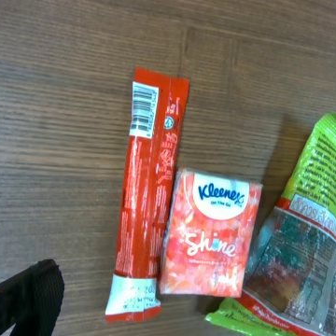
1. In which direction and by how much should the end effector translate sideways to align with the red stick sachet near (147, 187)? Give it in inches.
1.6 in left
2. Distance between end-effector fingertips and the Kleenex tissue pack near (213, 232)? Give it in inches.
~3.4 in
3. Forward gap along the approach axis between gripper tips and the red stick sachet near (147, 187)? Give it in inches.
~3.5 in
